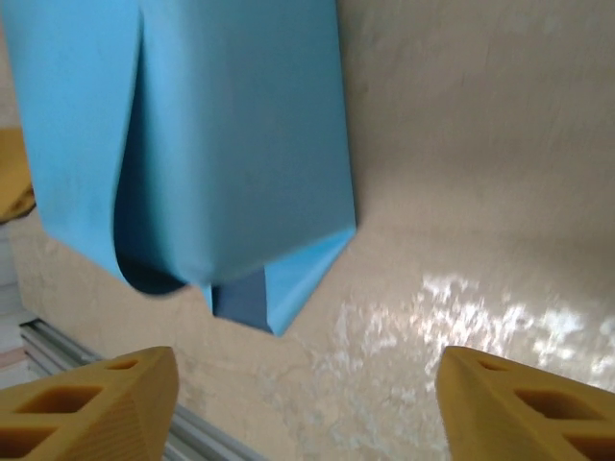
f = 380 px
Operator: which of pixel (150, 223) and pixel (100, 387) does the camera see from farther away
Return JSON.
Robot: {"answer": "pixel (150, 223)"}
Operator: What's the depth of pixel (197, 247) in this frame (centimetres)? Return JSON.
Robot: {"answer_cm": 10.6}
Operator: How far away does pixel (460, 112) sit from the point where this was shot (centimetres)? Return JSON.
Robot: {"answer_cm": 12.4}
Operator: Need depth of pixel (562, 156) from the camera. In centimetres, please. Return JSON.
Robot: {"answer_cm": 10.8}
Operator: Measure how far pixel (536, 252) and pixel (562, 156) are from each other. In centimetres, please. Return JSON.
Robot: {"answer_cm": 3.0}
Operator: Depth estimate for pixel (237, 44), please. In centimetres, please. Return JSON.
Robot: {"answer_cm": 10.6}
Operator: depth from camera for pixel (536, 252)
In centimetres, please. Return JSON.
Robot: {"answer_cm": 11.7}
